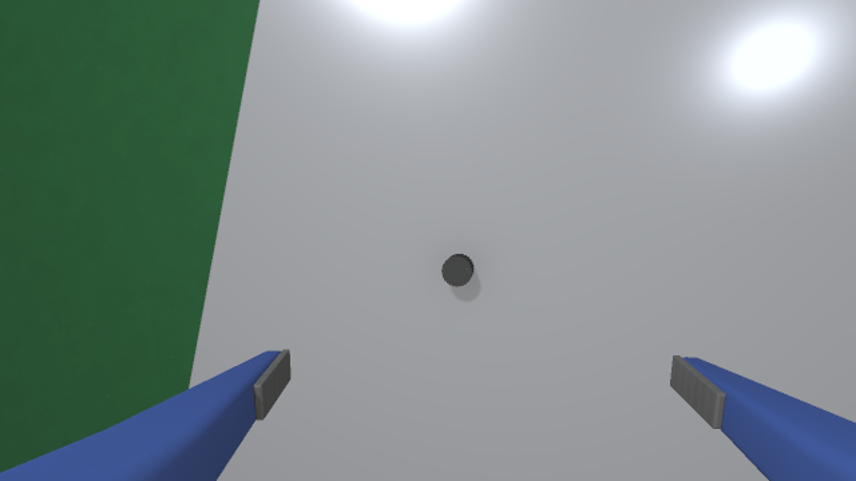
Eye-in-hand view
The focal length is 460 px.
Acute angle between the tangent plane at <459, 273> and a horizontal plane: 0°
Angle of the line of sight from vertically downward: 12°
